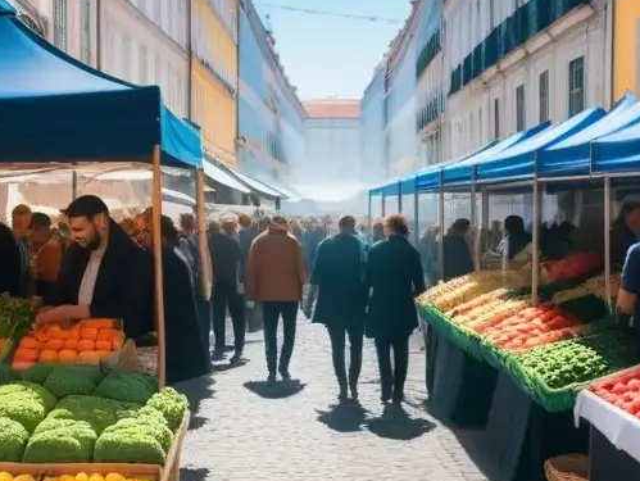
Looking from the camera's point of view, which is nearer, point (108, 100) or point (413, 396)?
point (108, 100)

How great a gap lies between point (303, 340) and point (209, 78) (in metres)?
26.9

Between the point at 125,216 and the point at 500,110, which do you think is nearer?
the point at 125,216

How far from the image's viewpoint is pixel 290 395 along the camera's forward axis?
13.5 m

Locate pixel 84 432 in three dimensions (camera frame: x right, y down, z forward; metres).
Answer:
(-1.20, 0.98, 6.18)

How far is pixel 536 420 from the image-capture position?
8.54 m

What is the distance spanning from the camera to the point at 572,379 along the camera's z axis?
769 cm

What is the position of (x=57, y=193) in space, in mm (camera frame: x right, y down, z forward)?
(-3603, -640, 16913)

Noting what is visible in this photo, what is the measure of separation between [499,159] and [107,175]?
17.9 feet

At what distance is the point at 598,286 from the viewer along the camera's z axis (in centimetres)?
1053

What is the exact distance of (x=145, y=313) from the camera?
8597mm

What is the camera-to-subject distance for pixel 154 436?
621 cm

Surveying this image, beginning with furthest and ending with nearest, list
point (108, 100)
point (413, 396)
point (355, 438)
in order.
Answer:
point (413, 396) → point (355, 438) → point (108, 100)

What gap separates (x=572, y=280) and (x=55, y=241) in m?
4.94

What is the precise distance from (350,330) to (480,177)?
2287 millimetres

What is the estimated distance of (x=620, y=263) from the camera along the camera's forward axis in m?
11.3

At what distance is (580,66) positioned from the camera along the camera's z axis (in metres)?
22.0

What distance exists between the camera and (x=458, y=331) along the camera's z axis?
11.1 metres

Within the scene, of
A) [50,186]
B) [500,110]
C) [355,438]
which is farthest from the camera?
[500,110]

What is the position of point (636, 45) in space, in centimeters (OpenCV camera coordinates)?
(473, -290, 1824)

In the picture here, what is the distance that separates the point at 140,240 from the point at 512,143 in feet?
18.9

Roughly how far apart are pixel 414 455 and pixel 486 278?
3778 millimetres
